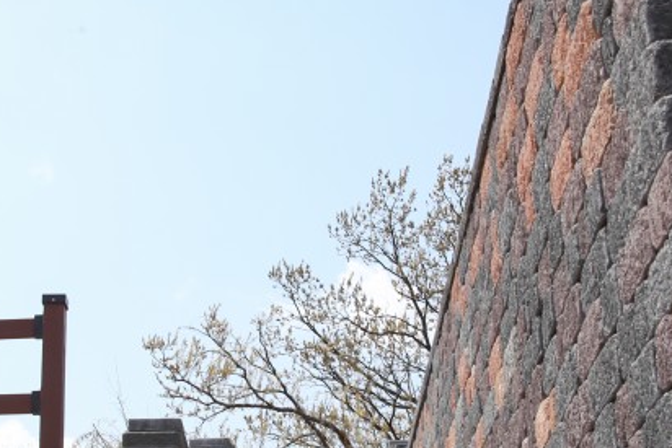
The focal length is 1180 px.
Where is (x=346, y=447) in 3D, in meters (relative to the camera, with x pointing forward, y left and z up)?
(16.86, -0.15, -3.22)

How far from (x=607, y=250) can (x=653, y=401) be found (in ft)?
1.99

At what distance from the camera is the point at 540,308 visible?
4.98 metres

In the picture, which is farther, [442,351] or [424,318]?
[424,318]

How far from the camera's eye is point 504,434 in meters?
5.82

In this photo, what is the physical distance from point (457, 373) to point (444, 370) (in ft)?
1.79

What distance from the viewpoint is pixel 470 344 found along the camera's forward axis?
6732 mm

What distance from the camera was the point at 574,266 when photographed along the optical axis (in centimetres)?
440

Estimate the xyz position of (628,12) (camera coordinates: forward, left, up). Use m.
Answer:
(3.72, -0.88, 0.63)

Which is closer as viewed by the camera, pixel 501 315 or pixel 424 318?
pixel 501 315

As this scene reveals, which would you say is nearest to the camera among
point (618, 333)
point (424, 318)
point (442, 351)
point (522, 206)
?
point (618, 333)

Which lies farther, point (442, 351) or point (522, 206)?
point (442, 351)

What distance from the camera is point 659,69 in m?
3.53

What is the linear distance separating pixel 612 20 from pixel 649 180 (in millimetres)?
619

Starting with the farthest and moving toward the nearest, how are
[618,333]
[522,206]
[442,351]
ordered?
[442,351] → [522,206] → [618,333]

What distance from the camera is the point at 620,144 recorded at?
3.83 meters

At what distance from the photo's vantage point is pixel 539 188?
4.94m

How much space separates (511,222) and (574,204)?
1126 mm

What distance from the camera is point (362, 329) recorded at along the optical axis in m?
17.6

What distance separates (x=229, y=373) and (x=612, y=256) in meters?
14.2

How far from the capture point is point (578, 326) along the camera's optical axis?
4411 millimetres

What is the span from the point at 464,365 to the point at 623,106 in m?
3.39

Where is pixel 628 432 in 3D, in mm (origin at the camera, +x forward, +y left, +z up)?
(3836, -943, -676)
